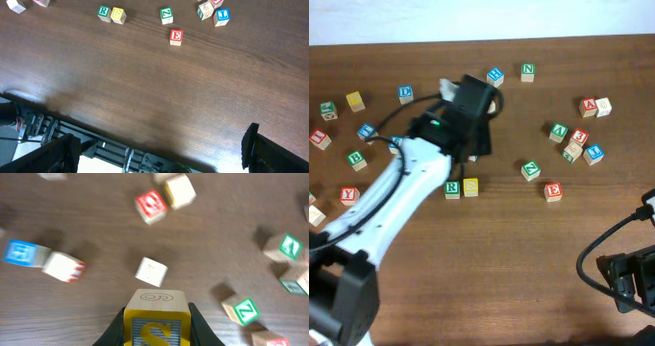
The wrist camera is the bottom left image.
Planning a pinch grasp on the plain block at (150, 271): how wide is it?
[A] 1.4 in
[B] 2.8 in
[A]
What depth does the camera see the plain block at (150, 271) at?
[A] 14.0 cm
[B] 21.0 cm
[B]
